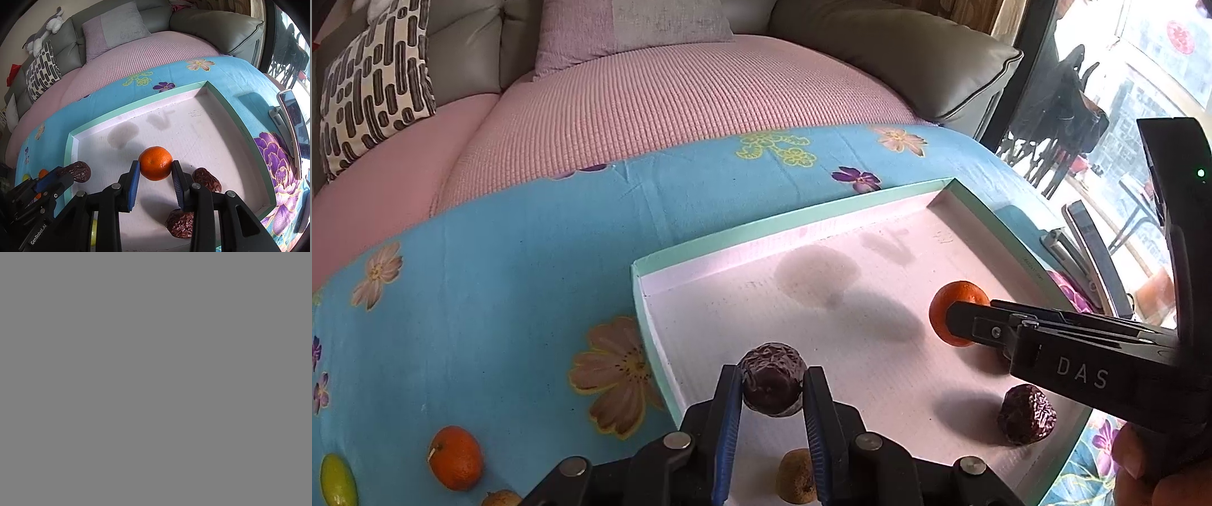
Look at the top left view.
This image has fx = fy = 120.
Input: distance camera the orange mandarin located at (155, 163)
Measure in centimetres.
Output: I'd say 11.7cm.
Input: The surface at (126, 134) or the wrinkled dark red date located at (79, 171): which one is nearer the camera?
Output: That's the wrinkled dark red date located at (79, 171).
Input: Can you estimate how far the wrinkled dark red date located at (79, 171) is from the orange mandarin located at (155, 163) in centimetres?
Output: About 11.2cm apart.
Input: Report the depth value at the surface at (156, 197). Measure in centimetres.
Output: The camera is 13.9cm from the surface at (156, 197).
